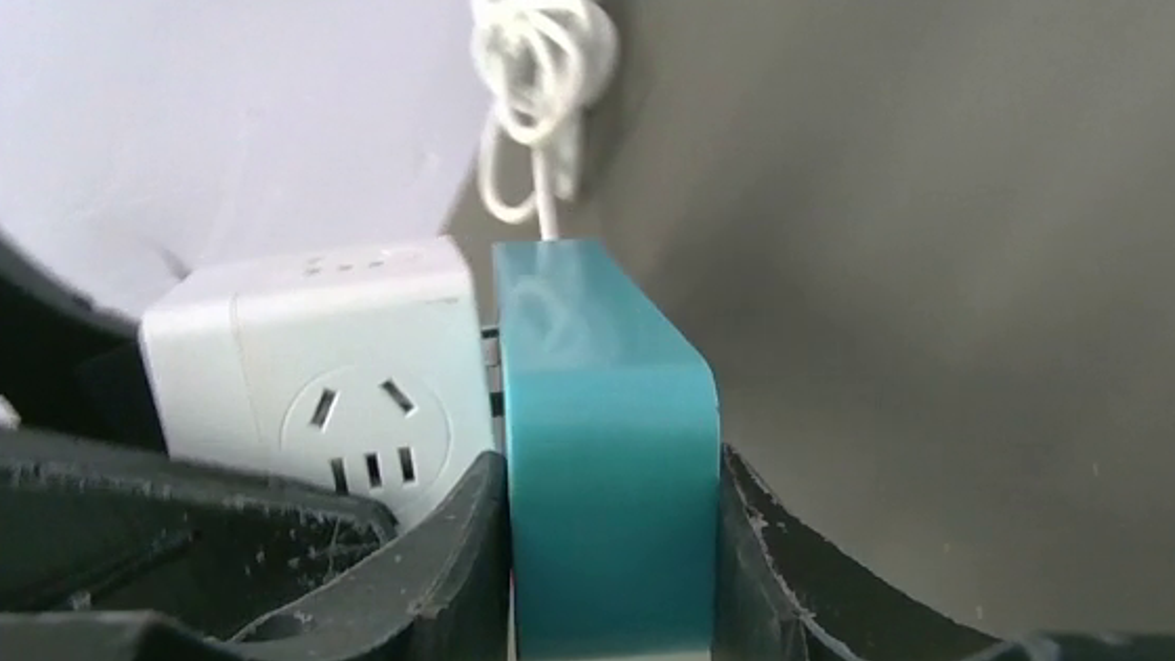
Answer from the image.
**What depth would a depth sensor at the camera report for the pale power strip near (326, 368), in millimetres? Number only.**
151

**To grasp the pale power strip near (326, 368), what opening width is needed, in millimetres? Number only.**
58

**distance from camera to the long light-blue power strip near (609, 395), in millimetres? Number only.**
122

